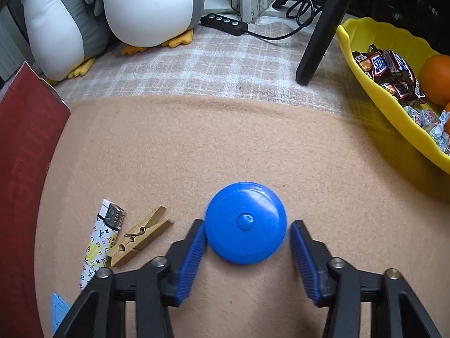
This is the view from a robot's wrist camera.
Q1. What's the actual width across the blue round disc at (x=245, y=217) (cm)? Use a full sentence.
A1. A grasp on the blue round disc at (x=245, y=217) requires a jaw opening of about 4.8 cm.

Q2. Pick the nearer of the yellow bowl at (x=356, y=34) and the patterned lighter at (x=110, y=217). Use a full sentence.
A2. Of the patterned lighter at (x=110, y=217) and the yellow bowl at (x=356, y=34), the one nearer the lens is the patterned lighter.

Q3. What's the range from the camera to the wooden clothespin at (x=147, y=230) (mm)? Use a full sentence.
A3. Along the camera's viewing axis, the wooden clothespin at (x=147, y=230) is 113 mm out.

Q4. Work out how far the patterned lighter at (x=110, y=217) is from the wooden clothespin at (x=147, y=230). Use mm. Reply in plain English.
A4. Straight-line distance, the patterned lighter at (x=110, y=217) to the wooden clothespin at (x=147, y=230): 35 mm.

